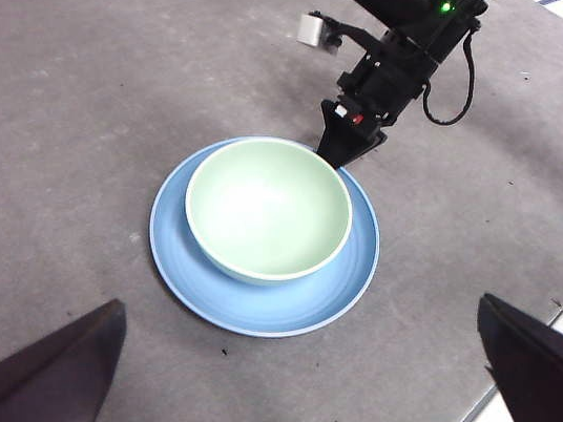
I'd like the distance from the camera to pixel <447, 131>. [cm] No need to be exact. roughly 60 cm
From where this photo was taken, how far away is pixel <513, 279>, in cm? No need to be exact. roughly 46 cm
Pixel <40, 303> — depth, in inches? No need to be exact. roughly 15 in
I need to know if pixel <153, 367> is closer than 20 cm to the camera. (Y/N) N
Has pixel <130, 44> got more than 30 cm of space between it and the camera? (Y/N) Y
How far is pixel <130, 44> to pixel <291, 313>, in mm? roughly 431 mm
